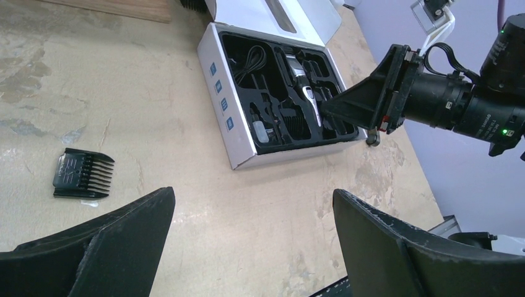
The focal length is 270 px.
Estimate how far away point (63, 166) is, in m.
0.258
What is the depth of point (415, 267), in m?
0.068
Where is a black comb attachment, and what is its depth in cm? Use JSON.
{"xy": [84, 167], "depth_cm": 26.7}
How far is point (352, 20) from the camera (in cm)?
84.6
